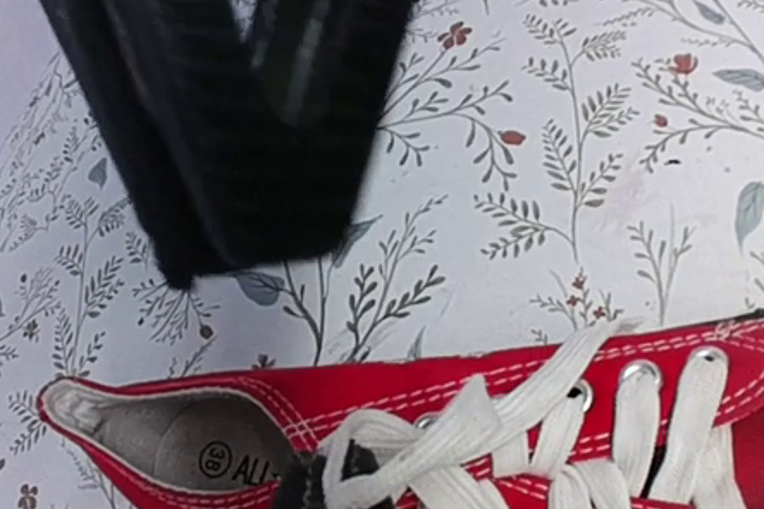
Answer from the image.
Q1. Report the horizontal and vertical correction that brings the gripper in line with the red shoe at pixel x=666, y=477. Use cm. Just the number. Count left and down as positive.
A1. -6.9, 1.1

